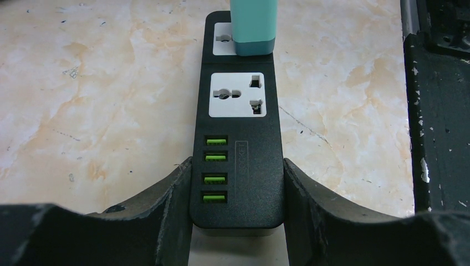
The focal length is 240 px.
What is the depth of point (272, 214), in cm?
11.3
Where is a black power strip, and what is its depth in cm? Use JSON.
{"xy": [237, 178], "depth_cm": 12.2}
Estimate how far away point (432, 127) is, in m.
0.18
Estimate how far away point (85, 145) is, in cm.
16.1
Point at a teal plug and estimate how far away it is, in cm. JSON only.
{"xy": [253, 13], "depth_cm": 13.6}
